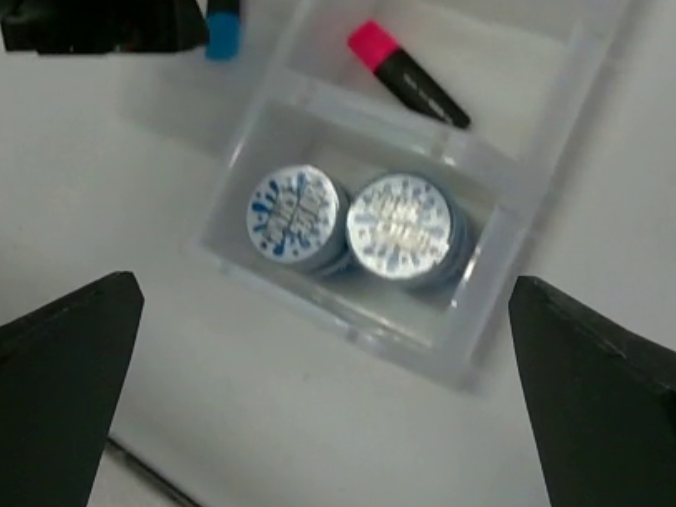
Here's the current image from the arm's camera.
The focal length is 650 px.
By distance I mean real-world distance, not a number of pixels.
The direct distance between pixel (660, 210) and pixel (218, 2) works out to 0.350m.
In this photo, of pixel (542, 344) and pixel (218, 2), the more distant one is pixel (218, 2).
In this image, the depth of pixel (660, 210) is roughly 0.386m.
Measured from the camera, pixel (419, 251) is 0.358m away.
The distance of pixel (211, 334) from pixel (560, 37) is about 0.313m.
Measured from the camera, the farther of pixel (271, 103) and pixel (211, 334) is pixel (211, 334).
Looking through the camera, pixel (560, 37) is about 0.413m away.
